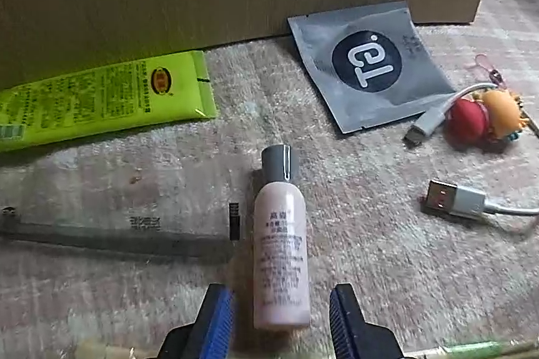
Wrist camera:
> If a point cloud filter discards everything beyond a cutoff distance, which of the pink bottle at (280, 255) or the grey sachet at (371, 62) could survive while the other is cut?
the pink bottle
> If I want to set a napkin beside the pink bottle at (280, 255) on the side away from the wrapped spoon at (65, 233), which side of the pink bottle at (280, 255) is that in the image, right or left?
right
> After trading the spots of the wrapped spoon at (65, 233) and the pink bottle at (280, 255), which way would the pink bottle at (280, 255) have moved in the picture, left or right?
left
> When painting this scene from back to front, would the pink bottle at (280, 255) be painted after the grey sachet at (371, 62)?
yes
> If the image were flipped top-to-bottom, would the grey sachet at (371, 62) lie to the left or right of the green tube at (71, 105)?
right
